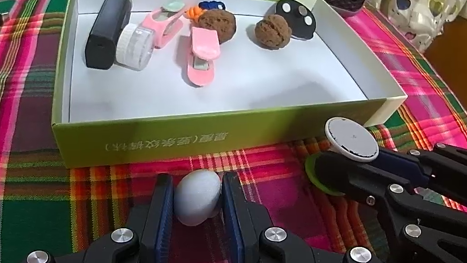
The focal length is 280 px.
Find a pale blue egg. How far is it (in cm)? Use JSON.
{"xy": [197, 196], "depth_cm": 10.6}
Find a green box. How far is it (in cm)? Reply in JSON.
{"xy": [151, 139], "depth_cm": 12.4}
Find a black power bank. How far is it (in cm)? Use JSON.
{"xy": [107, 32], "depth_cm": 15.8}
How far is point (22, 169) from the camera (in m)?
0.121
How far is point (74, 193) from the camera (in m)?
0.121
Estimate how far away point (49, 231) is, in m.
0.106
